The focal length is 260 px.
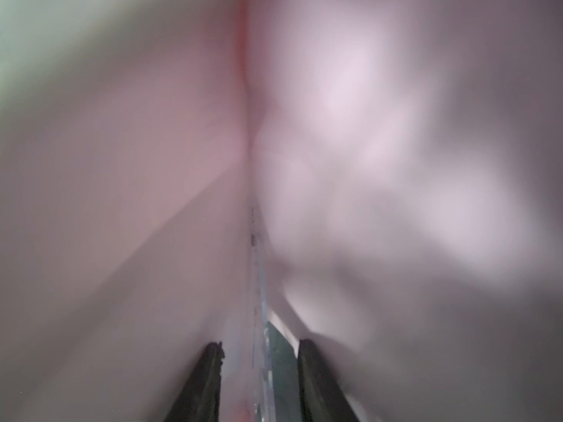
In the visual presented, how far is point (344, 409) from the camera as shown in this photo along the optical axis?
0.069 meters

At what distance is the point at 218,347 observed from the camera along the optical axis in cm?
9.4

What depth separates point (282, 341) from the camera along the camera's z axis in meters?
0.125

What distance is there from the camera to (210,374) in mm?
84

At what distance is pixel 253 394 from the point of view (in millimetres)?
135

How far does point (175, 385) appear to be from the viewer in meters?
0.116
